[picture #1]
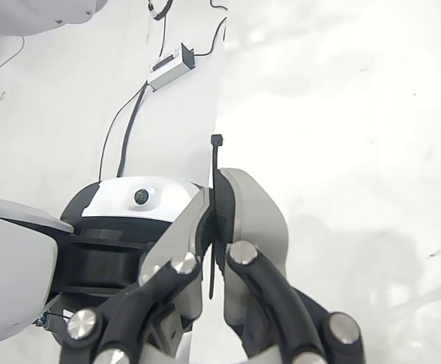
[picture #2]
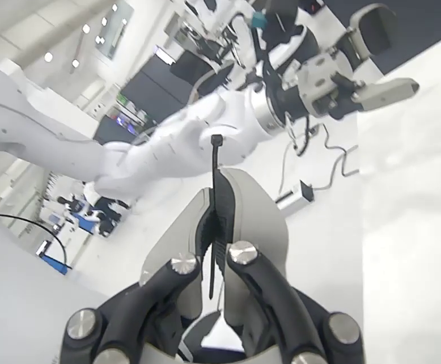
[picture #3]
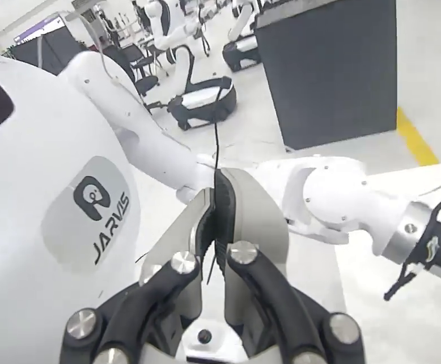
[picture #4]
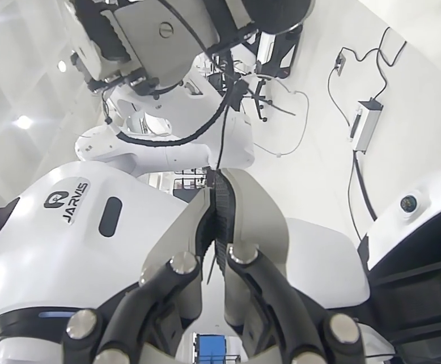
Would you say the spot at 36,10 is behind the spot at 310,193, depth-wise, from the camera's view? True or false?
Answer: true
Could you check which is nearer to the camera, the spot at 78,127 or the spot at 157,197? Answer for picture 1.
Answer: the spot at 157,197
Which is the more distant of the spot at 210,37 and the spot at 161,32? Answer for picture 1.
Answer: the spot at 161,32
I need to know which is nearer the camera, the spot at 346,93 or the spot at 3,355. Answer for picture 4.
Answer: the spot at 3,355
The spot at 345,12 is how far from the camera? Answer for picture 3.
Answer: 144 cm
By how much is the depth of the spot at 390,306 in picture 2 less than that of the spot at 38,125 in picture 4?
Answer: 374 cm
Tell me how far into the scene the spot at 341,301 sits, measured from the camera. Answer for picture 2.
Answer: 99 cm
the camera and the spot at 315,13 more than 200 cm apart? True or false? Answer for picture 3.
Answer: false
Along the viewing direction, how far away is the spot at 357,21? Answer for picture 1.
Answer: 26 cm
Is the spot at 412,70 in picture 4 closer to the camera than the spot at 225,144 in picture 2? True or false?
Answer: false
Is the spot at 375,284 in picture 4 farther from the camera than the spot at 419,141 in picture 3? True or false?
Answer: false
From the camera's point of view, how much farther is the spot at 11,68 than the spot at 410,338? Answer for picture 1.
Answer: 240 cm
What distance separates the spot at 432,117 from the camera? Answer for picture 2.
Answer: 34 cm
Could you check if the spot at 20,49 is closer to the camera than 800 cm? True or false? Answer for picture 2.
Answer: true
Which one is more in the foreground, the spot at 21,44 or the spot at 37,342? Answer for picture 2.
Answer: the spot at 37,342
